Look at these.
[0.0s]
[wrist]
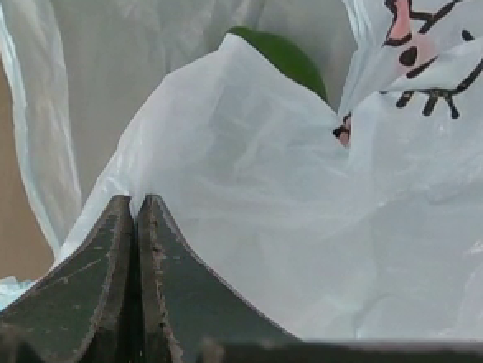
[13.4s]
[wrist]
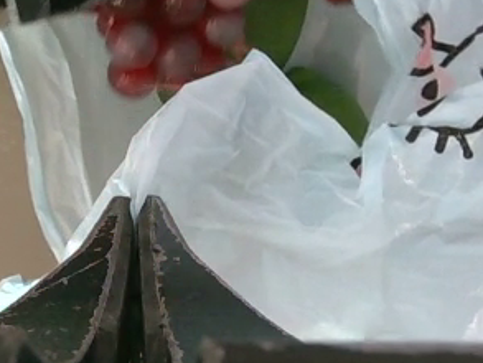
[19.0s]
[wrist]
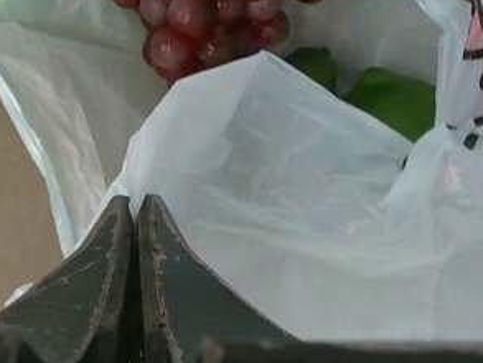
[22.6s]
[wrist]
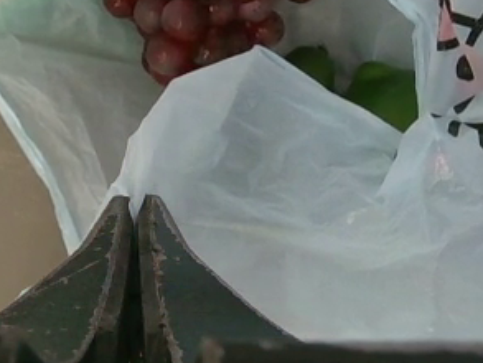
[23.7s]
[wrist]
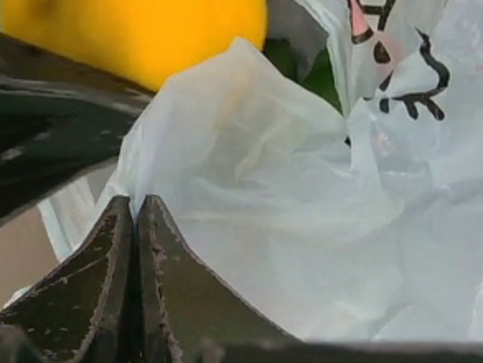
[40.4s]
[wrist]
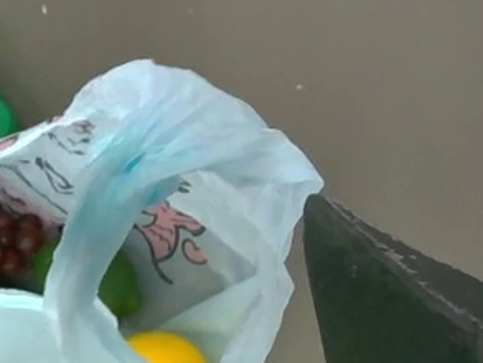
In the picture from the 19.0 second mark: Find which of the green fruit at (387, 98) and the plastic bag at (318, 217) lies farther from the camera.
The green fruit
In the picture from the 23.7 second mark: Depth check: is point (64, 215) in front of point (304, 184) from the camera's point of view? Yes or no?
No
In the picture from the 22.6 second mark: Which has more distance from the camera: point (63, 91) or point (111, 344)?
Point (63, 91)
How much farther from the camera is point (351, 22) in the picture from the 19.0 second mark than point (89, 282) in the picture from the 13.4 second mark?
258 mm
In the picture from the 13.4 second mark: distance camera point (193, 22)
245 mm
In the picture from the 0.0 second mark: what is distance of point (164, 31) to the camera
381 mm
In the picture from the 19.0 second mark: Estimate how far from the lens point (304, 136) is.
189 mm
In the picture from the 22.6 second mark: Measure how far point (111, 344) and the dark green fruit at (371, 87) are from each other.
275 mm
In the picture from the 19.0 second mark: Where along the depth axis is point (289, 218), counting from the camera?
191 mm
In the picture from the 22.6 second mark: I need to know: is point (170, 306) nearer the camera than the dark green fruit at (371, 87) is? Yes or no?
Yes
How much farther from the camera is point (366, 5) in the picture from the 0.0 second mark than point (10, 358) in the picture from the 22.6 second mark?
182 mm
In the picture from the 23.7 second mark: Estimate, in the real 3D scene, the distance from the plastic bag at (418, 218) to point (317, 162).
43 mm
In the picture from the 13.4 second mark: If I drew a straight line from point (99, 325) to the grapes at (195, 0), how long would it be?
178 mm
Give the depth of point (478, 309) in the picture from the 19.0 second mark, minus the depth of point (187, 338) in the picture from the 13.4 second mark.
148 mm
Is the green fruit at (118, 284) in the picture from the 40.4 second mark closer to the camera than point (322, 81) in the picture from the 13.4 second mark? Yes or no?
No
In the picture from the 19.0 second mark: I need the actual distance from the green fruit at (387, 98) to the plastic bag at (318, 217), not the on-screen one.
141 mm
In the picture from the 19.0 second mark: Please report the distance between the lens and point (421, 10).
350 mm
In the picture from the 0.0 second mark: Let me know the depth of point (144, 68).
380 mm
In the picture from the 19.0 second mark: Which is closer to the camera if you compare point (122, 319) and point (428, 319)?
Point (122, 319)
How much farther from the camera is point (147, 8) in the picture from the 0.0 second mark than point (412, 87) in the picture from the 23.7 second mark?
188 mm
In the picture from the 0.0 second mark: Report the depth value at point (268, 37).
366 mm
